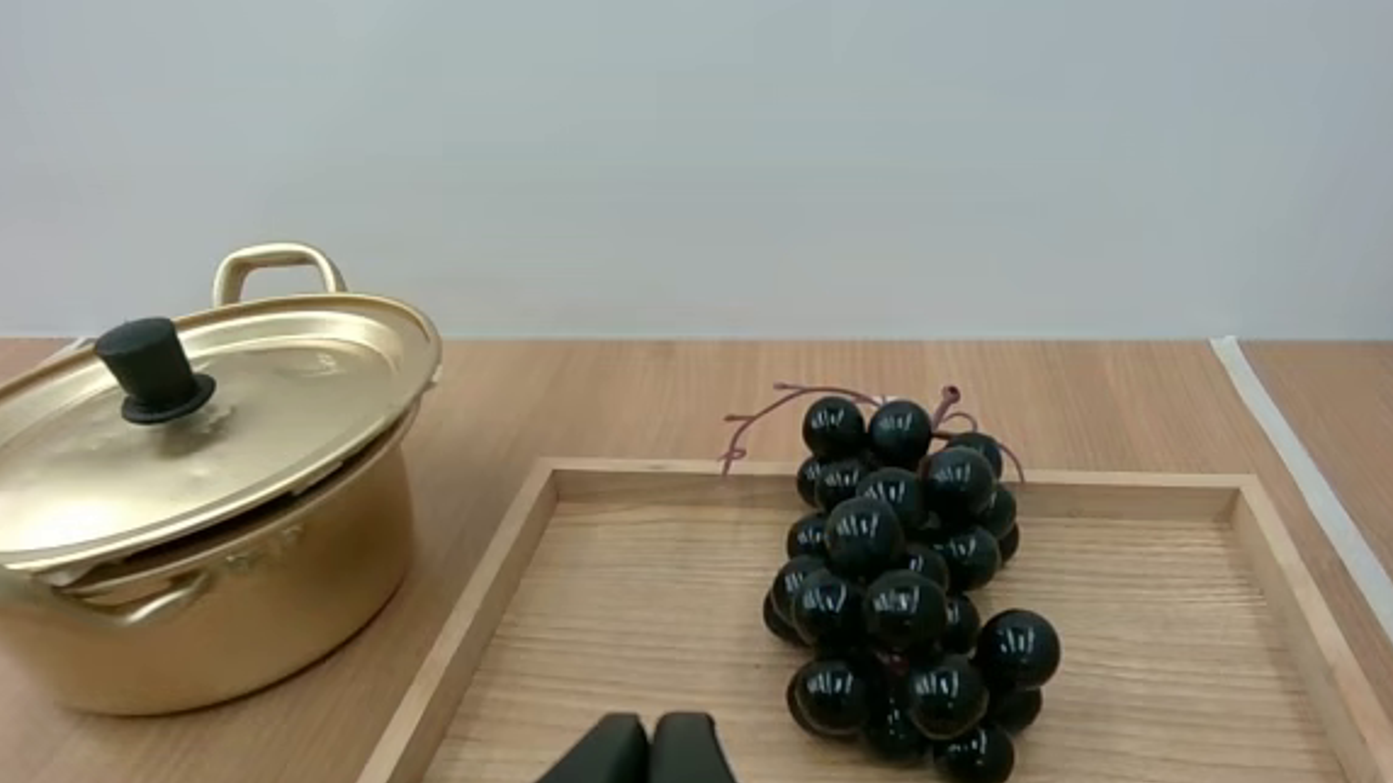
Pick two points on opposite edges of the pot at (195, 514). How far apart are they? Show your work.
True size ≈ 11.6 cm
Edges: (120, 327), (311, 661)
Apparent size = √((311 - 120)² + (661 - 327)²) = 385 px
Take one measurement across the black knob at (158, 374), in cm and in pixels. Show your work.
True size ≈ 3.1 cm
Edges: (135, 321), (177, 417)
Apparent size = √((177 - 135)² + (417 - 321)²) = 105 px
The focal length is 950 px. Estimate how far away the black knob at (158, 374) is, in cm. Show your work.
Distance from the camera = focal length × true size / apparent size = 950 × 3.1 / 105 = 28.0 cm
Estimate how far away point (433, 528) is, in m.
0.37
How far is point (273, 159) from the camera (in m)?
0.45
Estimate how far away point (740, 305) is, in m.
0.47
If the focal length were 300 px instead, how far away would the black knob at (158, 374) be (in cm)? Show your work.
Distance from the camera = focal length × true size / apparent size = 300 × 3.1 / 105 = 8.9 cm
